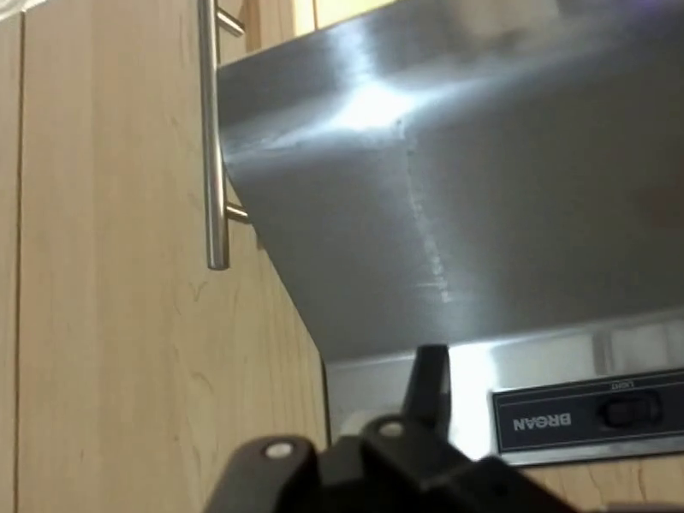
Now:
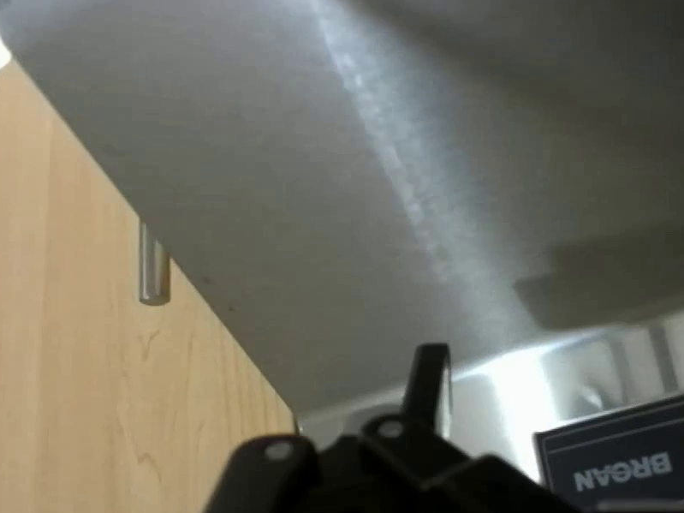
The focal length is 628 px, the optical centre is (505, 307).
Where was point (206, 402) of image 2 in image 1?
[250, 342]
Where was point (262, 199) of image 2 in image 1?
[349, 255]
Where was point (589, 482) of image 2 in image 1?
[522, 426]
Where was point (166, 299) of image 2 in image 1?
[226, 266]
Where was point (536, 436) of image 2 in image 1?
[492, 394]
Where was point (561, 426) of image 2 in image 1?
[508, 390]
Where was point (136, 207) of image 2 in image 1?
[271, 252]
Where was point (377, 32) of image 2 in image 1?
[439, 194]
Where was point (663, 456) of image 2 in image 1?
[566, 415]
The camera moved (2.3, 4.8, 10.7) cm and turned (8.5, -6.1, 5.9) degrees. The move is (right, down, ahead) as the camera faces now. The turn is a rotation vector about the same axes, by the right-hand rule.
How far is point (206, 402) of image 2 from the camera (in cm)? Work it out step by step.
In image 1: (250, 342)
Lens distortion: small
Without the rotation = (250, 342) rotated by (-8.5, 6.1, -5.9) degrees = (330, 456)
Disparity in x = 330 − 206 = 124 px
Pixels from centre = 330 − 505 = -175 px
Depth = (focal length × move right − pixels from centre × move ahead) ÷ disparity = (628 × 2.3 − (-175) × 10.7) ÷ 124 = (1444.4 − (-1872.5)) ÷ 124 = 3316.9 ÷ 124 = 26.7 cm
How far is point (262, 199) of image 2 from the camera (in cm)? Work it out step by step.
In image 1: (349, 255)
Lens distortion: small
Without the rotation = (349, 255) rotated by (-8.5, 6.1, -5.9) degrees = (419, 361)
Disparity in y = 361 − 199 = 162 px
Pixels from centre = 361 − 307 = 54 px
Depth = (focal length × move down − pixels from centre × move ahead) ÷ disparity = (628 × 4.8 − 54 × 10.7) ÷ 162 = (3014.4 − 577.8) ÷ 162 = 2436.6 ÷ 162 = 15.0 cm
